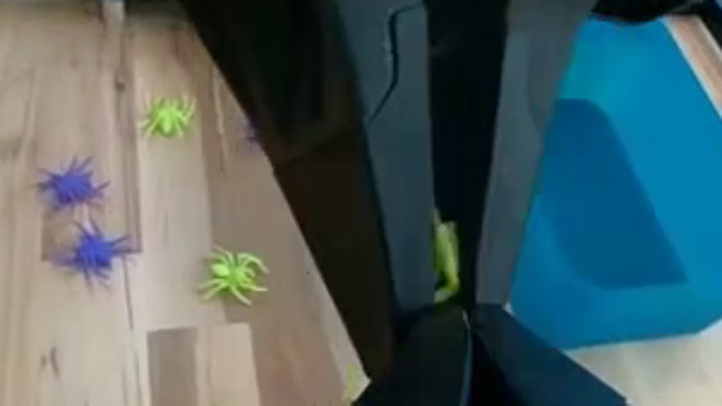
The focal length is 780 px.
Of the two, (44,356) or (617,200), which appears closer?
(44,356)

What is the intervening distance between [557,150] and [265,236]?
18.6 cm

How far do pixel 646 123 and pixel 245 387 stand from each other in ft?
0.91

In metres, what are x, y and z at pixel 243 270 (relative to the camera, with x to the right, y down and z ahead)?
(-0.055, 0.032, 0.371)

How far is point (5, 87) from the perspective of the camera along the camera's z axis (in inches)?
16.29

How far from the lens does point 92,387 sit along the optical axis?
0.32 metres

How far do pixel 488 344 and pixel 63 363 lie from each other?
28.0 centimetres

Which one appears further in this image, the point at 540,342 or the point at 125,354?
the point at 125,354

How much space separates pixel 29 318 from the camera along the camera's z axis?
33.8 centimetres

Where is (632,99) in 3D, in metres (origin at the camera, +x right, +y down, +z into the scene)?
(0.166, -0.063, 0.465)

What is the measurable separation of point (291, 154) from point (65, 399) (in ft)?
0.81

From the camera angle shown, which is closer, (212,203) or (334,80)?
(334,80)

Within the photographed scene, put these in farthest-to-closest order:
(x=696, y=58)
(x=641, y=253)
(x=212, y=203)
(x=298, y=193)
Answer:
(x=696, y=58)
(x=641, y=253)
(x=212, y=203)
(x=298, y=193)

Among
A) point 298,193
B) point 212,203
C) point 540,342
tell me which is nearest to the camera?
point 540,342

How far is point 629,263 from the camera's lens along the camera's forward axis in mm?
414

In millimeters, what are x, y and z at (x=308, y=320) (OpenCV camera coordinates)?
(-24, 54, 361)

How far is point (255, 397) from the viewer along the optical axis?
1.094ft

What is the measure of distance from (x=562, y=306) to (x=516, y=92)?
24.2 centimetres

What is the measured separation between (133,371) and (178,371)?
1.9cm

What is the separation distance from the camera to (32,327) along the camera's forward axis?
1.100ft

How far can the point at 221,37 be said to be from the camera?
123 millimetres

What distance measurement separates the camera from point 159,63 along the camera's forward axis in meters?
0.44

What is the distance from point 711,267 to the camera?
1.309 feet
